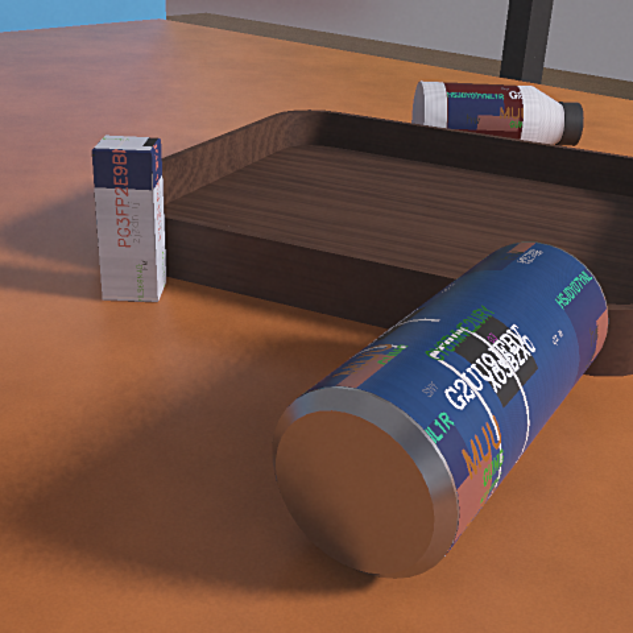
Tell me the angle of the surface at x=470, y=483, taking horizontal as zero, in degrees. 75 deg
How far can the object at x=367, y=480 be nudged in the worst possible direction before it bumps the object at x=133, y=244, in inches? 5 inches
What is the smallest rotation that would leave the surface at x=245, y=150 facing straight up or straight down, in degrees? 90 deg
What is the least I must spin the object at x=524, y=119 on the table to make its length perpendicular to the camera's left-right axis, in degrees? 86 deg
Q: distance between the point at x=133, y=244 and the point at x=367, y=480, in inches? 7 inches
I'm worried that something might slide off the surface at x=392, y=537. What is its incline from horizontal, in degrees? 90 deg
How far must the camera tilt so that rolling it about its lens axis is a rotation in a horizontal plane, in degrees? 64 deg
